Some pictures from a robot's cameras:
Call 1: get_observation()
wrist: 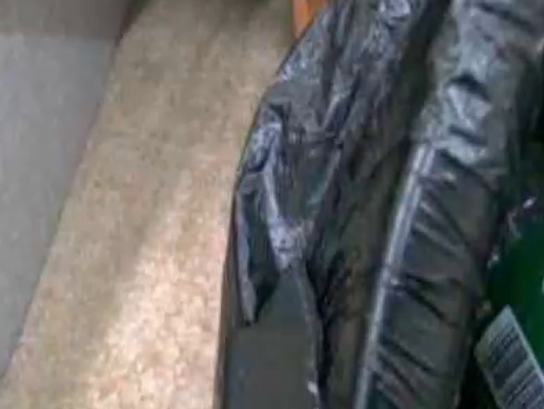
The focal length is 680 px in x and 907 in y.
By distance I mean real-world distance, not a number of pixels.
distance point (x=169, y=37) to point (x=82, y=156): 0.18 m.
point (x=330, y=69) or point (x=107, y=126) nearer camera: Point (x=330, y=69).
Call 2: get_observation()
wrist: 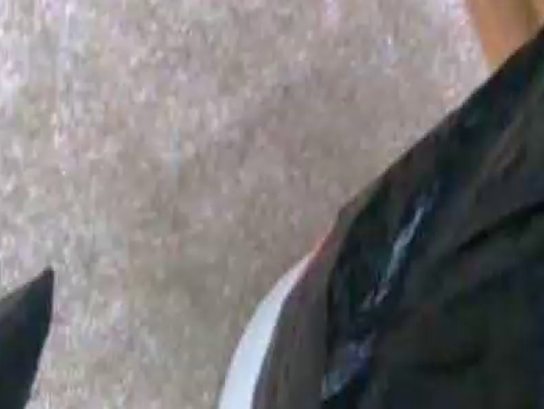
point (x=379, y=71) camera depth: 0.49 m.
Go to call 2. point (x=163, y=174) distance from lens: 0.38 m.
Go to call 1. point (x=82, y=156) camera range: 0.64 m.
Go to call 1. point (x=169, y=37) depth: 0.77 m.
